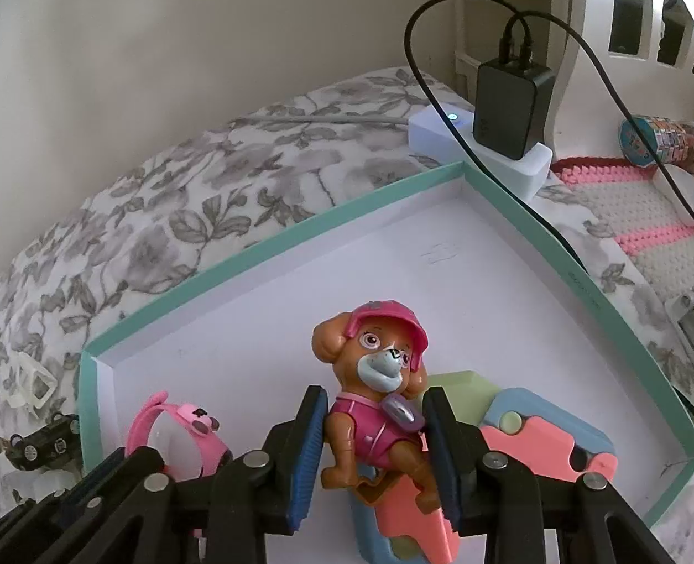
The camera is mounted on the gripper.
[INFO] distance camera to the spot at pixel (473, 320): 17.1 cm
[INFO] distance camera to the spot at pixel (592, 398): 13.2 cm
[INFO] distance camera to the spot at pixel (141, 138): 38.8 cm
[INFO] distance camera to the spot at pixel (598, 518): 4.5 cm
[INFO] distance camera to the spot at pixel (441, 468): 8.0 cm
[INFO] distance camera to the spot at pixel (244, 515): 5.6 cm
